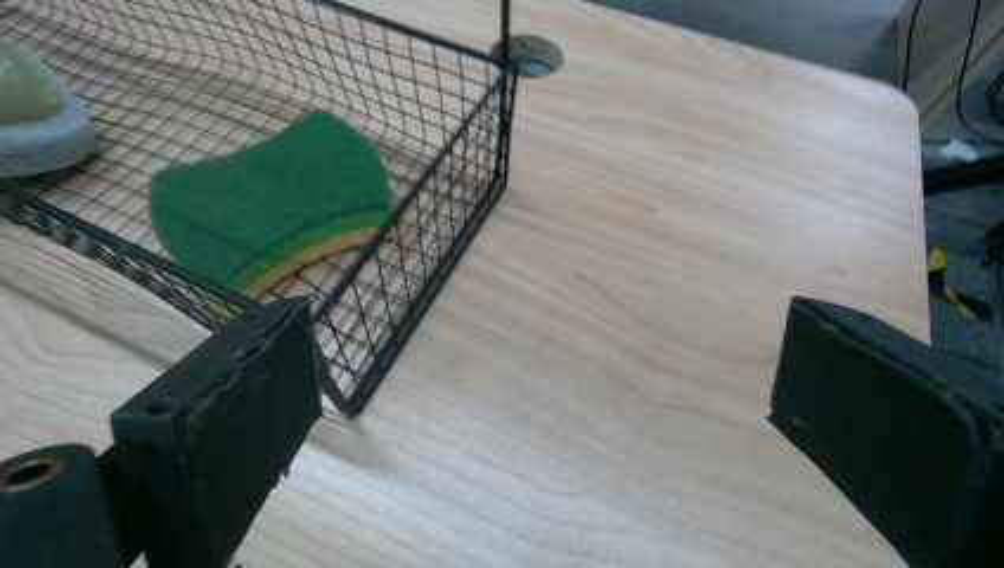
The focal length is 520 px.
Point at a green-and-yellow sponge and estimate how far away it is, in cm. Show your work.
Position in the image: (275, 209)
Endpoints: (167, 250), (383, 166)
Size in pixels = √((383 - 167)² + (250 - 166)²) = 232 px
Physical size ≈ 9.6 cm
Distance from the camera = focal length × physical size / size in pixels = 520 × 9.6 / 232 = 21.5 cm
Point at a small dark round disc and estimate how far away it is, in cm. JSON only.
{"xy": [529, 50], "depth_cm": 34.7}
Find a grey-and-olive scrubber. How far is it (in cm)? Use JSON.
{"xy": [29, 110], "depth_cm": 23.9}
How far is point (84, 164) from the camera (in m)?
0.267
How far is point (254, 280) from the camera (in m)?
0.215
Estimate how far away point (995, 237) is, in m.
1.015
